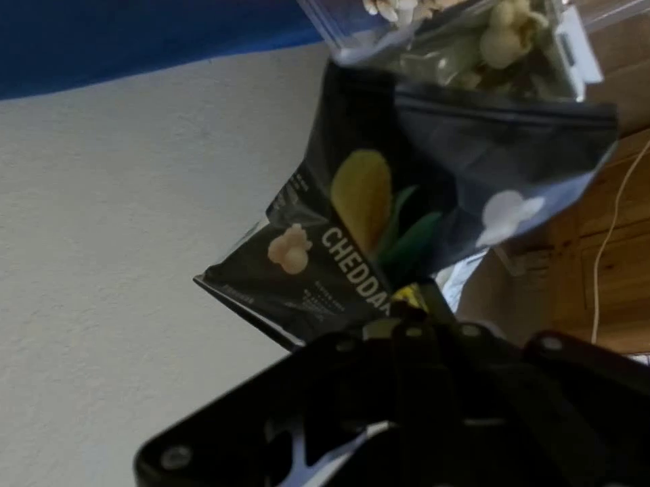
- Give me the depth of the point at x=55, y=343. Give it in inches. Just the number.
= 20.2
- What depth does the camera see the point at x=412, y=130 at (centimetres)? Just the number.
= 12.9
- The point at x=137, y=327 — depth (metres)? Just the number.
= 0.577
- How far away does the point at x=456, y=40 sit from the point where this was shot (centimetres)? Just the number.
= 13.3
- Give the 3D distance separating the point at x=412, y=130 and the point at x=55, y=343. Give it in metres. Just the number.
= 0.506
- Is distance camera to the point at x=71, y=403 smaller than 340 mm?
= no
